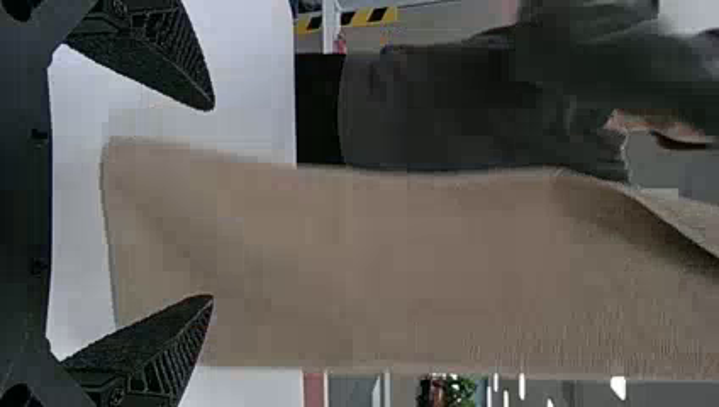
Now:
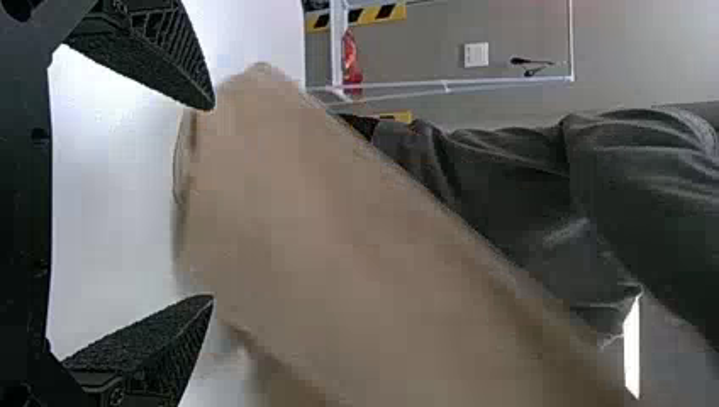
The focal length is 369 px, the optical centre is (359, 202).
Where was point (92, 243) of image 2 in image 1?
[77, 242]
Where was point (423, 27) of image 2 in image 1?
[414, 30]
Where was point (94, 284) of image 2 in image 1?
[78, 281]
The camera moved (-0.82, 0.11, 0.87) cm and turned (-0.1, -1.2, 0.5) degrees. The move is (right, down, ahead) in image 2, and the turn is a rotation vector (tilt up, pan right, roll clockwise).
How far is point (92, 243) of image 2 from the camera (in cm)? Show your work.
In image 1: (77, 242)
Lens distortion: small
With the camera's turn undone = (77, 242) rotated by (0.1, 1.2, -0.5) degrees = (89, 243)
Parallax in x = 89 − 92 = -3 px, too small to triangulate
Depth ≈ 24.0 cm
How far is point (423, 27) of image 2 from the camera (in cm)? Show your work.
In image 1: (414, 30)
Lens distortion: small
With the camera's turn undone = (414, 30) rotated by (0.1, 1.2, -0.5) degrees = (420, 28)
Parallax in x = 420 − 423 = -3 px, too small to triangulate
Depth ≈ 203.4 cm
